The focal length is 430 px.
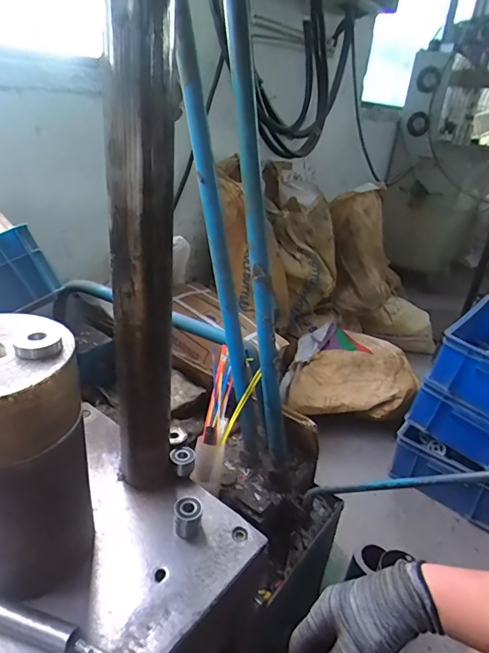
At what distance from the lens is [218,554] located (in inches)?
19.84

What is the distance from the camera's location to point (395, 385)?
56.86 inches

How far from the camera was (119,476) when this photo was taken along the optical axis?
1.932ft

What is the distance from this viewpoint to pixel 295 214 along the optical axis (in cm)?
148.7

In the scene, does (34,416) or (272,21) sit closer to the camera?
(34,416)

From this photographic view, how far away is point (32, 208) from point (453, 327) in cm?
127.5

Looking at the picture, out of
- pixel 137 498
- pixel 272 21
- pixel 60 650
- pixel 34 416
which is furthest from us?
pixel 272 21

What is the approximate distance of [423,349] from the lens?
2.017m

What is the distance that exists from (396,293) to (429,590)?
6.904 feet

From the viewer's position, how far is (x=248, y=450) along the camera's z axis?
725 mm

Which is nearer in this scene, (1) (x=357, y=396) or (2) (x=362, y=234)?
(1) (x=357, y=396)

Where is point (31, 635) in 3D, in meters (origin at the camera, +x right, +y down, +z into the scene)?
(-0.196, 0.283, 0.396)

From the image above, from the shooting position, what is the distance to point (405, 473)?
123.0 centimetres

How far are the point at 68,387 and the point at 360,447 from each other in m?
1.181

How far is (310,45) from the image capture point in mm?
1371

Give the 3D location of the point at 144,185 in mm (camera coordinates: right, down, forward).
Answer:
(-92, -129, 397)

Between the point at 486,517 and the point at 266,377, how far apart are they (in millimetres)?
892

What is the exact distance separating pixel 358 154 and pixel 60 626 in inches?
83.51

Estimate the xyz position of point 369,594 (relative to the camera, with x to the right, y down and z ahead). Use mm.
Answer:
(121, 259, 418)

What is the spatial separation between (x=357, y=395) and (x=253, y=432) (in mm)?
743

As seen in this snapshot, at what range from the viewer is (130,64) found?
1.167ft

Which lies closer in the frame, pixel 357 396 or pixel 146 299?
pixel 146 299

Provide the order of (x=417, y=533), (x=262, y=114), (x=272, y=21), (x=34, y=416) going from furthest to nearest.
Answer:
(x=262, y=114), (x=272, y=21), (x=417, y=533), (x=34, y=416)
